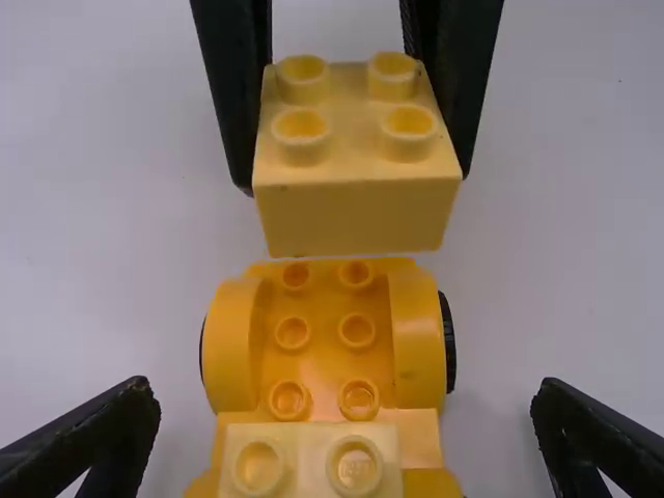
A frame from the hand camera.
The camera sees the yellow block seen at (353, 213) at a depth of 6.7 centimetres.
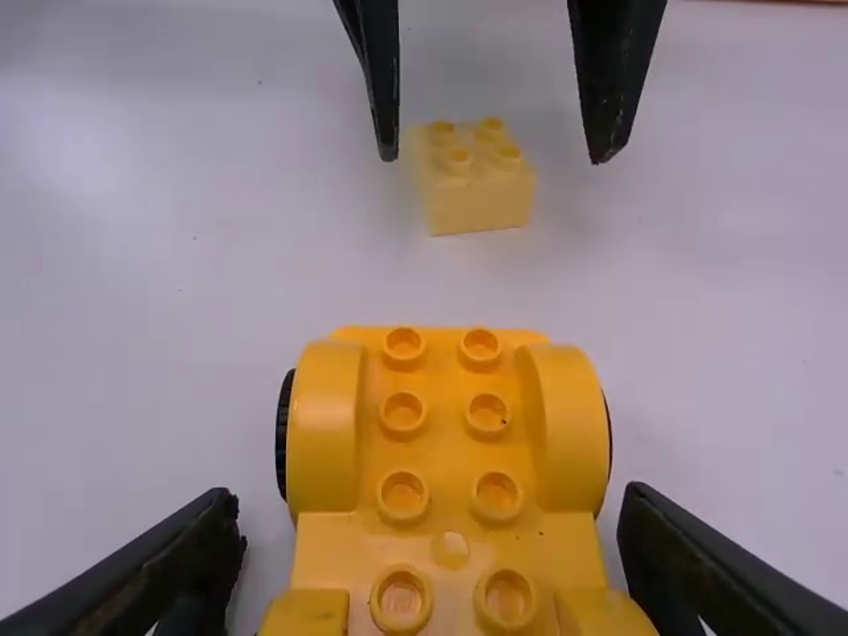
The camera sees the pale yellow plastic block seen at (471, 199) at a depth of 16.2 centimetres.
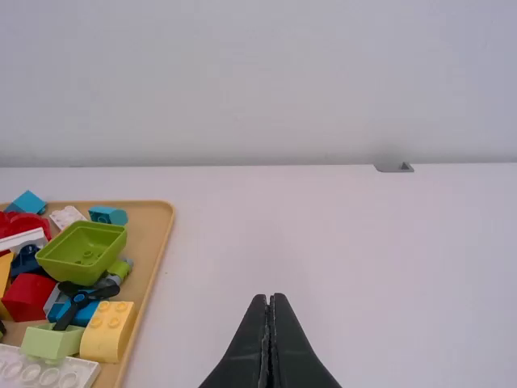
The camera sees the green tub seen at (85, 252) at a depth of 33.6 centimetres.
